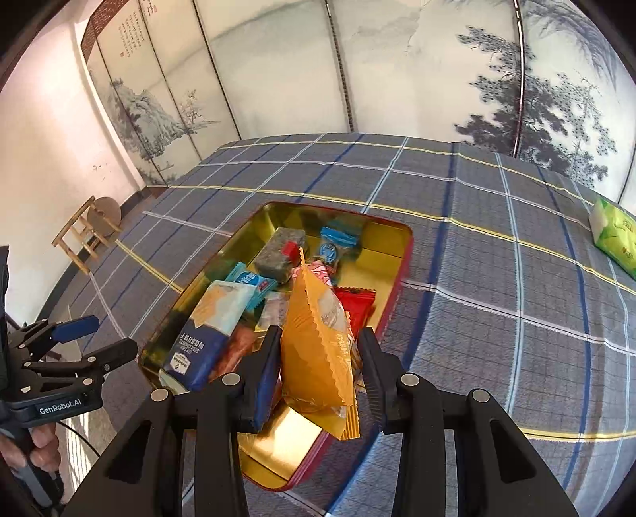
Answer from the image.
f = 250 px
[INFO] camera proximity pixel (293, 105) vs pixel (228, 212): Pixel (228, 212).
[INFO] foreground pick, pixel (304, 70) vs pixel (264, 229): Pixel (264, 229).
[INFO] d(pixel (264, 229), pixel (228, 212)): 13.4 centimetres.
